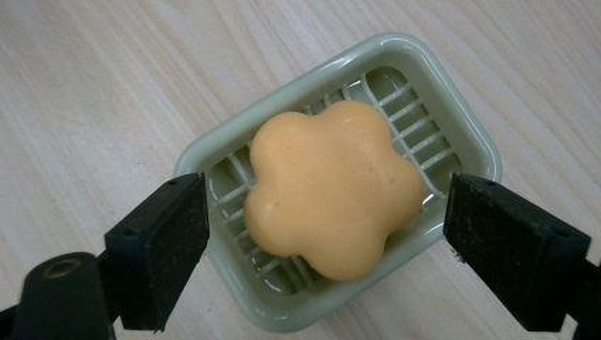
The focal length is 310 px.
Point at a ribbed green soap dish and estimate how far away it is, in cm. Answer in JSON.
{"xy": [459, 133], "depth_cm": 13.4}
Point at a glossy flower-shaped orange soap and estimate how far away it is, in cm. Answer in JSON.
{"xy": [333, 187], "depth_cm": 10.3}
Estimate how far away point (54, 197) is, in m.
0.15
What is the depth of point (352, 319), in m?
0.15
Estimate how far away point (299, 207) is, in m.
0.10
